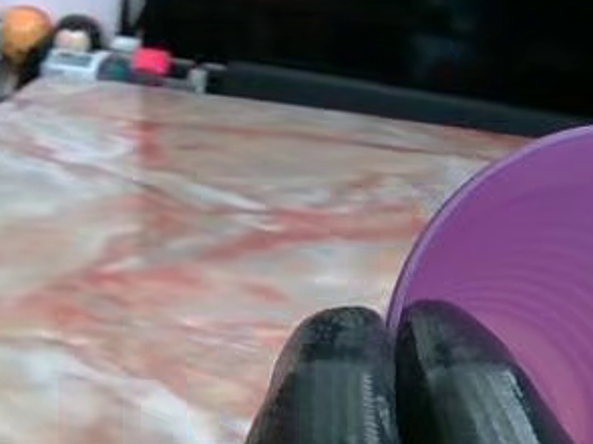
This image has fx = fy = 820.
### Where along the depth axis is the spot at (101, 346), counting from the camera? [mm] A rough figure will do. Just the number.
372

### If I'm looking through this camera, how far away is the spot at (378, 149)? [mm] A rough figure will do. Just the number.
797

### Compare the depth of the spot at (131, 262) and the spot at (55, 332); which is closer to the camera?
spot at (55, 332)

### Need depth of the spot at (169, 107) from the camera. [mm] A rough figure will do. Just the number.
841

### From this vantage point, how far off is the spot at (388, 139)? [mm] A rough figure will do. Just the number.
840

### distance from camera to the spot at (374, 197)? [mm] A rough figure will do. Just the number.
645

